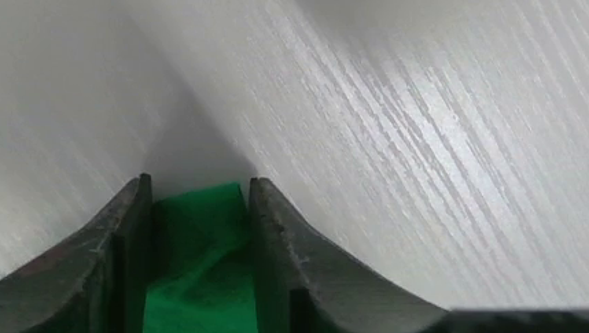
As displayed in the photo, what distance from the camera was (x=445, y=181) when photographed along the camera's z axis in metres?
0.159

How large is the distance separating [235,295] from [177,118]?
0.154ft

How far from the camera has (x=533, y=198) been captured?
0.535 ft

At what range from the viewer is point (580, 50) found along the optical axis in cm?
15.5

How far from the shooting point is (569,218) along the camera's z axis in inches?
6.54

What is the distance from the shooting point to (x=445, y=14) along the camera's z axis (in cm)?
14.8

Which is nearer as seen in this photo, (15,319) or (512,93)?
(15,319)

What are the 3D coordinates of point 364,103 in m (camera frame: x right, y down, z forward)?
(0.017, -0.016, 0.151)

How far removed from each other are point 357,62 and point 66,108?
0.073 m

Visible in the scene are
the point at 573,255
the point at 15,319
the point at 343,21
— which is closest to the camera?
the point at 15,319

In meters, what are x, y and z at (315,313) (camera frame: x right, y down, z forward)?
(0.002, 0.017, 0.072)

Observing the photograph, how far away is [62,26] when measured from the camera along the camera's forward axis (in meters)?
0.135

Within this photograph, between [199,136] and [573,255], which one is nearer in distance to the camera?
[199,136]

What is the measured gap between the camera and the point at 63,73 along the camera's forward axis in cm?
13.8

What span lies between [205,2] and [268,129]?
0.115 feet

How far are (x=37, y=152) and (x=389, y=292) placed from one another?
0.098m

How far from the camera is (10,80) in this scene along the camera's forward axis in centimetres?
13.7

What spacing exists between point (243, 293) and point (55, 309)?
0.282 ft

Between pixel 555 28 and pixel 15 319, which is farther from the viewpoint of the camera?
pixel 555 28

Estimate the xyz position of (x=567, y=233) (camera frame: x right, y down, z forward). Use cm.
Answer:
(7.0, 1.7, 16.7)

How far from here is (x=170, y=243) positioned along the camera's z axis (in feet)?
0.485

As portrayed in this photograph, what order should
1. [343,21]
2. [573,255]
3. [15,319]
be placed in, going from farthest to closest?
[573,255] → [343,21] → [15,319]
